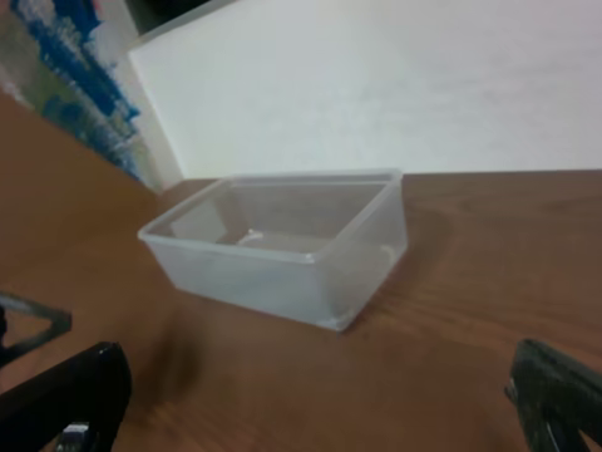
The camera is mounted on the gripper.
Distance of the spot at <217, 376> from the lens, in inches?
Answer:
16 inches
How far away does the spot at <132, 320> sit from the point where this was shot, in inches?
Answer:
22 inches
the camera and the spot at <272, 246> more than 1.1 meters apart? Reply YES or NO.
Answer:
NO
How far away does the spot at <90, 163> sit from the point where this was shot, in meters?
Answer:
0.95 meters
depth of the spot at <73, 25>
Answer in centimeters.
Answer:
90 centimeters
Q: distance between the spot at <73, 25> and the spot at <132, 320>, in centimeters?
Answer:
73 centimeters
